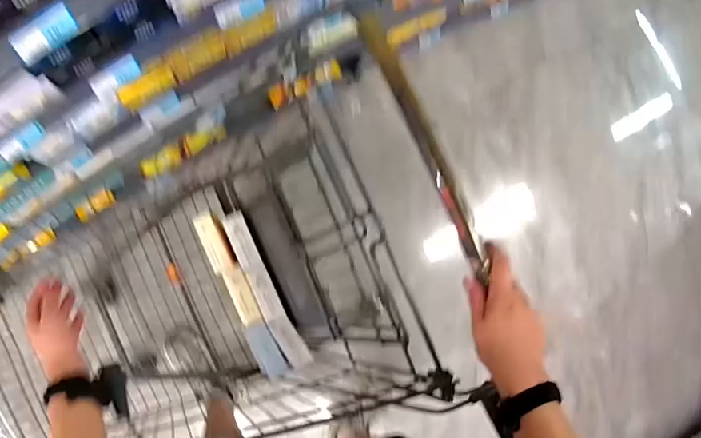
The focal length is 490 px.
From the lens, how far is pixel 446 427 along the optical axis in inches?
55.36

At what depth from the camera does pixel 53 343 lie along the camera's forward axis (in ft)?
1.69

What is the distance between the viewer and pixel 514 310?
0.50 metres

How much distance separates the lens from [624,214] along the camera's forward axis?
5.329ft

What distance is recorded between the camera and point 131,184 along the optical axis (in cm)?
123.9

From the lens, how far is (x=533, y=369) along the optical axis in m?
0.46

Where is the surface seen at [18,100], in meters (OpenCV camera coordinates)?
(-0.459, -0.176, 0.562)

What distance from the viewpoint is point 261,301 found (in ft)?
2.71

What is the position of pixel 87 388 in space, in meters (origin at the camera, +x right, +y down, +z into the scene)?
(-0.297, 0.190, 0.477)

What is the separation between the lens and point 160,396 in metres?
0.89

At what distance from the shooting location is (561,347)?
1553mm

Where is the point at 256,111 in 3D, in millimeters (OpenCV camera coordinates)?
(-246, -287, 1275)
